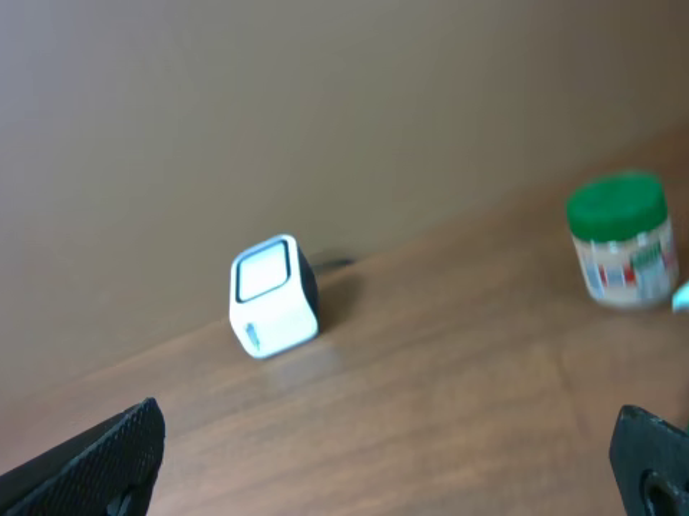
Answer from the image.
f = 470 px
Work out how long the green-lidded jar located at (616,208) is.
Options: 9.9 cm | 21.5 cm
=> 9.9 cm
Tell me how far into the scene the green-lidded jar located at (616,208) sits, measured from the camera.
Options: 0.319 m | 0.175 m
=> 0.319 m
